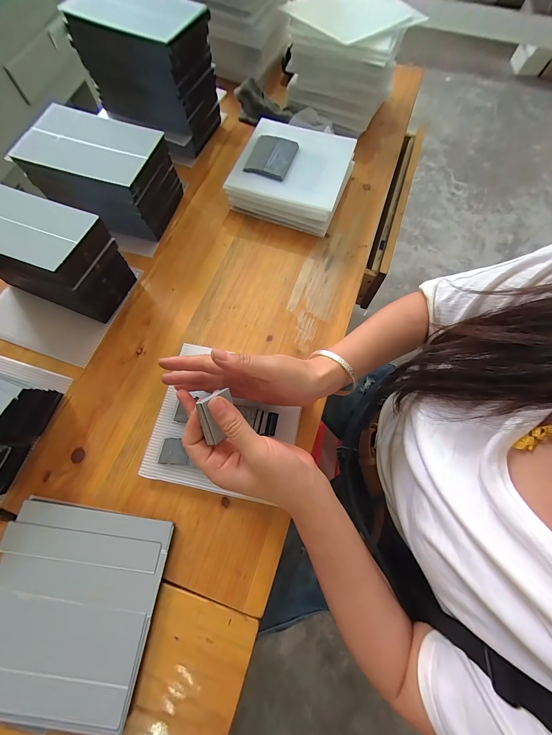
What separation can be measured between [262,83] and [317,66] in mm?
164

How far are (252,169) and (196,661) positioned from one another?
58.7 centimetres

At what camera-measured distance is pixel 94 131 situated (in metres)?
0.360

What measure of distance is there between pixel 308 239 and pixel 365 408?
0.310 meters

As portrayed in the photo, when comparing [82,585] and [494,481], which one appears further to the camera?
[82,585]

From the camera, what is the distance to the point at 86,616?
0.256m

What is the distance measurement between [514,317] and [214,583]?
36.4cm

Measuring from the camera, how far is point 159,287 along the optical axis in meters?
0.397

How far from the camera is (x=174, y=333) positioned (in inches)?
14.62

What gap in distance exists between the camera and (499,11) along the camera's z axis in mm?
1263

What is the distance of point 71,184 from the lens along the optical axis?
354mm

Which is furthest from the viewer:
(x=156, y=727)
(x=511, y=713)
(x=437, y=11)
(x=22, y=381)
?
(x=437, y=11)

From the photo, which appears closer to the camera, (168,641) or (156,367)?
(168,641)

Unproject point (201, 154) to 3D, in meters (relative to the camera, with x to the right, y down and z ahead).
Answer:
(-0.131, -0.373, 0.484)

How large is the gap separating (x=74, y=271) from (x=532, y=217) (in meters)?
1.908

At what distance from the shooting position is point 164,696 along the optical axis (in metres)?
0.246

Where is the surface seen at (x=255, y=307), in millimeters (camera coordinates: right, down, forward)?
(-29, -85, 392)

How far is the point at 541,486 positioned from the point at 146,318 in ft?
1.415

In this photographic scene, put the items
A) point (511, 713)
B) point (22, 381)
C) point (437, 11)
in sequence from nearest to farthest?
1. point (511, 713)
2. point (22, 381)
3. point (437, 11)

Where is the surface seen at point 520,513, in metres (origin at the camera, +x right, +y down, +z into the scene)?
(0.167, 0.100, 0.189)

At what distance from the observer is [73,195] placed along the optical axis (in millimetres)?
371

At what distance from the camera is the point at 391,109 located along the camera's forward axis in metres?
0.503

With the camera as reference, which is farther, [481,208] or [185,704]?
[481,208]
